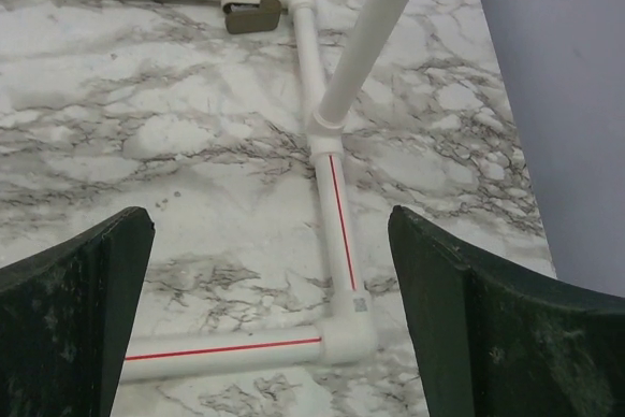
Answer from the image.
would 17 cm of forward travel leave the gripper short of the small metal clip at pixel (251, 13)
Yes.
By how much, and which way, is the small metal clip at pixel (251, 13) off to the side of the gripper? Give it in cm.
Something like 2.8 cm to the left.
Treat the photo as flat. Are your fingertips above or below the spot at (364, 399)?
In the photo, the fingertips are above the spot at (364, 399).
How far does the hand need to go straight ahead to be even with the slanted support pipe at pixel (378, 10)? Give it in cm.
Approx. 16.4 cm.
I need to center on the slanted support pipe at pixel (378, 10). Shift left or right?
Right!
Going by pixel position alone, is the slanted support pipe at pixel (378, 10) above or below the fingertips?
In the photo, the slanted support pipe at pixel (378, 10) is above the fingertips.
